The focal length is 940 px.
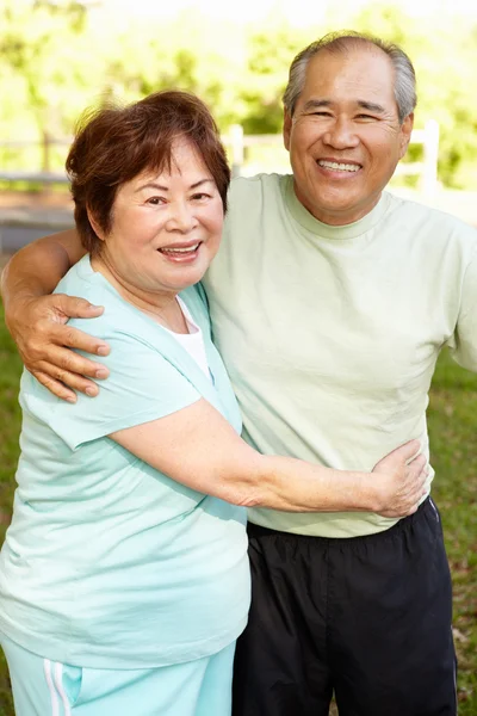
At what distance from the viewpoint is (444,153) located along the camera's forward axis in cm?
1870

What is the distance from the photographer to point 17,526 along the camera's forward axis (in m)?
2.19

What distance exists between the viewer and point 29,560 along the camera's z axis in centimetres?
213

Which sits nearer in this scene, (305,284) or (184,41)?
(305,284)

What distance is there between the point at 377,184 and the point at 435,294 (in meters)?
0.32

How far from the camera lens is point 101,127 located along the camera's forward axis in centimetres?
204

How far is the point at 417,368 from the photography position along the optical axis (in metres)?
2.41

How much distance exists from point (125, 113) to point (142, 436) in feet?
2.28

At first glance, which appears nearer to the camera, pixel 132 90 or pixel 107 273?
pixel 107 273

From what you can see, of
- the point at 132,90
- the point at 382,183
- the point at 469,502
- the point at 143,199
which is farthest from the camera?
the point at 132,90

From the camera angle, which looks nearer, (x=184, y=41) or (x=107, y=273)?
(x=107, y=273)

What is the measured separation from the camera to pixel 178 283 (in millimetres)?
2092

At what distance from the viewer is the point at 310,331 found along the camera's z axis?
2398 millimetres

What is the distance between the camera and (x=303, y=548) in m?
2.51

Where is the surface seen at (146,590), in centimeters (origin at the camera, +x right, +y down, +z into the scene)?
(-21, 52, 211)

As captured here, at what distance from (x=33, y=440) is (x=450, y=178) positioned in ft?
58.0

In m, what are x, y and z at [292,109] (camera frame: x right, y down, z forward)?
(0.15, -0.67, 2.51)

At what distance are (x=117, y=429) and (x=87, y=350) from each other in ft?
0.58

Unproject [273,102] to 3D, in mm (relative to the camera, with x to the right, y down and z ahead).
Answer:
(744, -5407, 19859)

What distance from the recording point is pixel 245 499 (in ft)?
6.83

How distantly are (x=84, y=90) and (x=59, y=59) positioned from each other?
85cm

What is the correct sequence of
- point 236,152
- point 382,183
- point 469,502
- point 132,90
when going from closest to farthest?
point 382,183, point 469,502, point 236,152, point 132,90

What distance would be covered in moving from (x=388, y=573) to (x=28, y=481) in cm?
99
